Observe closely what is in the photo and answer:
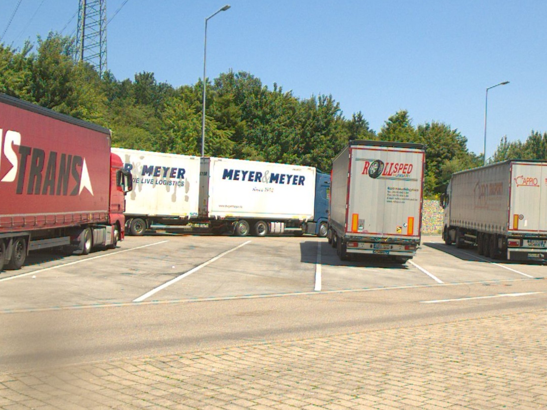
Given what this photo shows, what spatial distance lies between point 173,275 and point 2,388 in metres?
14.5

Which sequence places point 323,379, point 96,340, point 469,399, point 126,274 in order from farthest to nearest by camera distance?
point 126,274, point 96,340, point 323,379, point 469,399

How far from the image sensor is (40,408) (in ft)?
19.8

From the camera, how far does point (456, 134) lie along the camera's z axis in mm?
70529

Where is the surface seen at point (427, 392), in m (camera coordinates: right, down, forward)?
(1.32, 1.53, 6.79)

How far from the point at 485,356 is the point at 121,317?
251 inches

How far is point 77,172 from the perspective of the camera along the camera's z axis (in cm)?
2486

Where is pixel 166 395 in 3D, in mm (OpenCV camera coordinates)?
(-852, 1460, 6483)

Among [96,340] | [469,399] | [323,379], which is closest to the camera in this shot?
[469,399]

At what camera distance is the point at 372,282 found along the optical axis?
69.9 ft

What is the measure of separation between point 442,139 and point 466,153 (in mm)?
3400

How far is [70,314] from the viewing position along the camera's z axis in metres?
13.6

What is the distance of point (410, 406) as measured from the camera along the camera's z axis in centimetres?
624

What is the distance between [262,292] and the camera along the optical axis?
59.1 ft

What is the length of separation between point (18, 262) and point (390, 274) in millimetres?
10462

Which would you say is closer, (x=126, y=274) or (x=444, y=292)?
(x=444, y=292)

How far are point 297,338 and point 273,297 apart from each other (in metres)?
7.54

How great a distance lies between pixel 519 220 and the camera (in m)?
31.3

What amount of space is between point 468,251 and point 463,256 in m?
3.74

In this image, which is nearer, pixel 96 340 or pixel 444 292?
pixel 96 340

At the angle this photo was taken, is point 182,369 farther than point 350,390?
Yes

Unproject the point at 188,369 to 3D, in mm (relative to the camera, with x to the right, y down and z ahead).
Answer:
(-806, 1479, 7641)

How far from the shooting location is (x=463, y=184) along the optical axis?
136 ft
